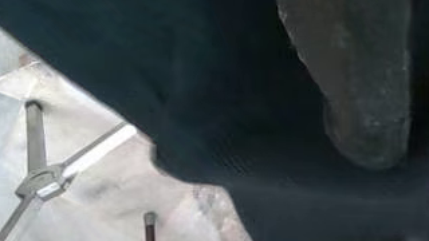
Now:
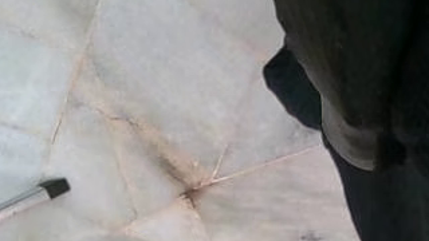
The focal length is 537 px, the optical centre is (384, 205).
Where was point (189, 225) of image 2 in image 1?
hidden
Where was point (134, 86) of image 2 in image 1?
out of view
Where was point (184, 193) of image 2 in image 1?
hidden
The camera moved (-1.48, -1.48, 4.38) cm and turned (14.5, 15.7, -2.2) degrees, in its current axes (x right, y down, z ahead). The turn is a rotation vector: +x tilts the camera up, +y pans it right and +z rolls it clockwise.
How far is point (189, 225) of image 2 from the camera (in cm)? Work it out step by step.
Match in image 1: hidden, so can't triangulate
Depth ≈ 89.1 cm
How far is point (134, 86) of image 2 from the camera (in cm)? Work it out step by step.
Match in image 1: out of view, so can't triangulate
Depth ≈ 77.8 cm
